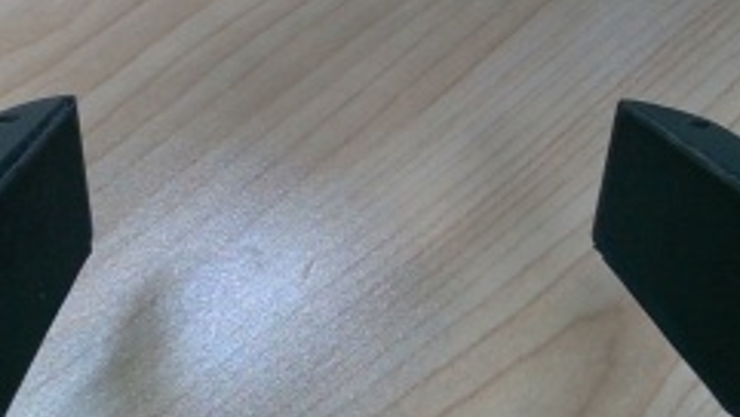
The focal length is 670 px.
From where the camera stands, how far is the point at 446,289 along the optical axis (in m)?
0.13

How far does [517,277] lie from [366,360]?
0.03 m

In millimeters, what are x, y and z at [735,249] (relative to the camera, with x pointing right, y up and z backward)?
(42, -5, -81)

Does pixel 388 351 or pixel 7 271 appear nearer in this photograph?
pixel 7 271

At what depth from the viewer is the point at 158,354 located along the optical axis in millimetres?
118

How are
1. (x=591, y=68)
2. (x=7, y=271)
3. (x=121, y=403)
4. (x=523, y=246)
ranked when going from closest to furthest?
(x=7, y=271)
(x=121, y=403)
(x=523, y=246)
(x=591, y=68)

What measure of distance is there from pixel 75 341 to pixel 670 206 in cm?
9.8

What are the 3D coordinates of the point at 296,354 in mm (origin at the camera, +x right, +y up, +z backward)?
(-13, -26, -120)

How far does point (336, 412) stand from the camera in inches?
4.60

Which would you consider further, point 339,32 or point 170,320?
point 339,32

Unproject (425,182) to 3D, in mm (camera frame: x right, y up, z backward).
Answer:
(11, 6, -138)

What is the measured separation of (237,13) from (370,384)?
88mm

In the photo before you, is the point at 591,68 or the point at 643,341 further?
the point at 591,68

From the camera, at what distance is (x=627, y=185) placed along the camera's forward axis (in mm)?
100

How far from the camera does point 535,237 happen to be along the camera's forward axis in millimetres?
135

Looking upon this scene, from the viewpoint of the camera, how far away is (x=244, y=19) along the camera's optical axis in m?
0.15

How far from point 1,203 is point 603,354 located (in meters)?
0.10

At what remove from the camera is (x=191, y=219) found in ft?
0.42

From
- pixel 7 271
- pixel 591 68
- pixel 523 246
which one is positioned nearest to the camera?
pixel 7 271

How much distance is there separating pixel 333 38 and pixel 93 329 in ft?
0.27

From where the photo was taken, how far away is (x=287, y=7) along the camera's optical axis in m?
0.15

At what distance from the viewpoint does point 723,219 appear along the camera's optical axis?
83 millimetres

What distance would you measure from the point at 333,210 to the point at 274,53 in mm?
41
